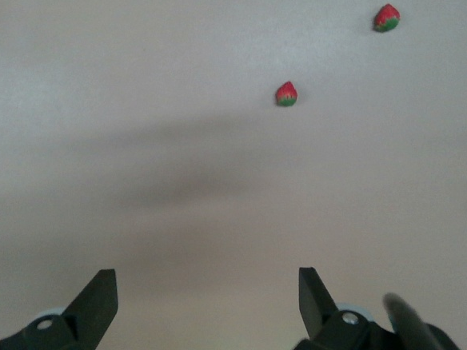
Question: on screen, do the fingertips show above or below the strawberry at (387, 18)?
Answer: below

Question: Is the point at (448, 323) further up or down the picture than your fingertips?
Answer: down

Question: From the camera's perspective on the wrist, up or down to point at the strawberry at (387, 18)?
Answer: up

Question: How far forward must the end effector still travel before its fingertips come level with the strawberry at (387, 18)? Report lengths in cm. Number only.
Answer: 30.2

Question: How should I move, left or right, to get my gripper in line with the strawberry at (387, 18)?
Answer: right

